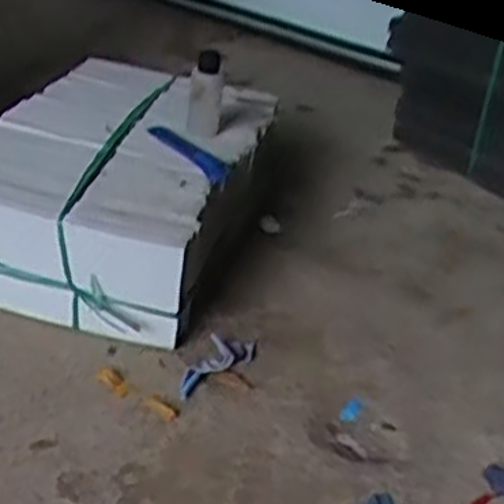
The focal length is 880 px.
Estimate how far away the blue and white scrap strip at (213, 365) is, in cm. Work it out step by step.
Opposite edges: (180, 386), (257, 341)
True size ≈ 8.9 cm
Apparent size = √((257 − 180)² + (386 − 341)²) = 89 px
Depth = focal length × true size / apparent size = 880 × 8.9 / 89 = 88.0 cm
